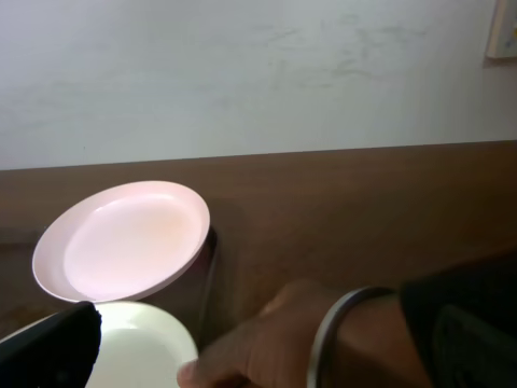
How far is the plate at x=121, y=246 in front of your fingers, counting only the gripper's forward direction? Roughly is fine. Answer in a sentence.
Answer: Counting only the direction the gripper points, the plate at x=121, y=246 is ahead of the jaw tips by 258 mm.
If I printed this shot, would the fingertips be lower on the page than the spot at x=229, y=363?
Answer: No.
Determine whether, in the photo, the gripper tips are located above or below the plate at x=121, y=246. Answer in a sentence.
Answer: The gripper tips appear below the plate at x=121, y=246 in the photo.
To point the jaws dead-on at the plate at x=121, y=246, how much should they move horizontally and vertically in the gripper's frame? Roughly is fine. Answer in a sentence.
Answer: The alignment correction needed for the plate at x=121, y=246 in gripper coordinates is 163 mm left and 146 mm down.
